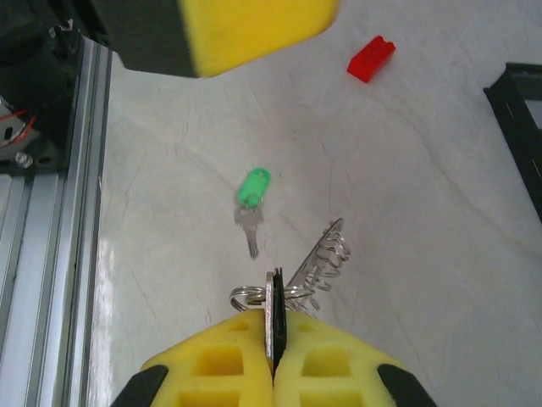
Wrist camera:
Query: Can you measure point (107, 207) to point (434, 335)? Report lengths in centimeters.
Result: about 31.5 centimetres
Query: Depth estimate for point (381, 349), please. Report lengths in centimeters.
Result: about 27.6 centimetres
Query: What distance separates point (439, 57) from the camera? Report lengths in centimeters.
Result: about 45.5 centimetres
